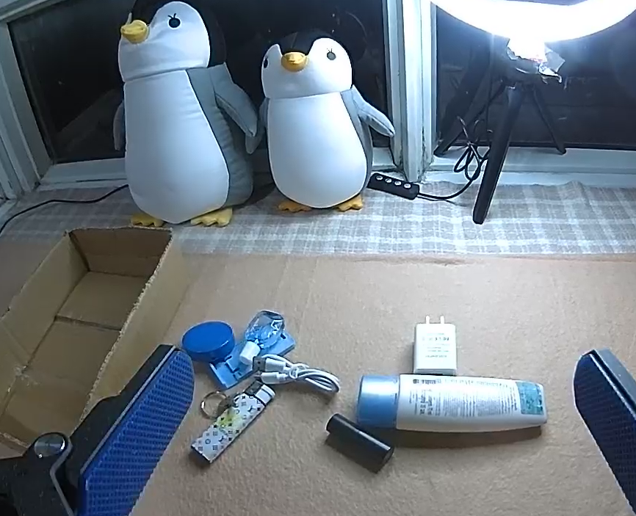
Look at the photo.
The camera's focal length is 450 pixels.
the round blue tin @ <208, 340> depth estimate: 40 centimeters
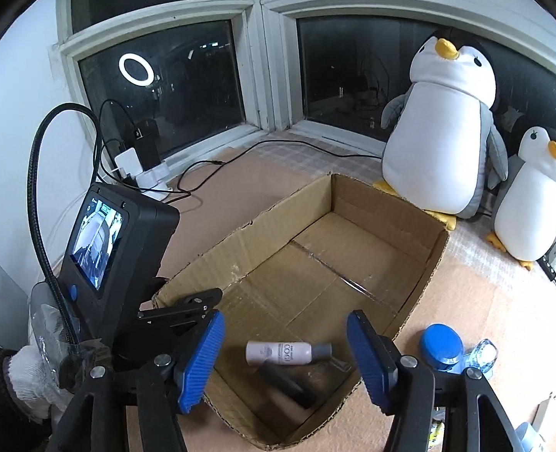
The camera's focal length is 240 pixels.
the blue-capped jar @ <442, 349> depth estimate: 16 centimeters
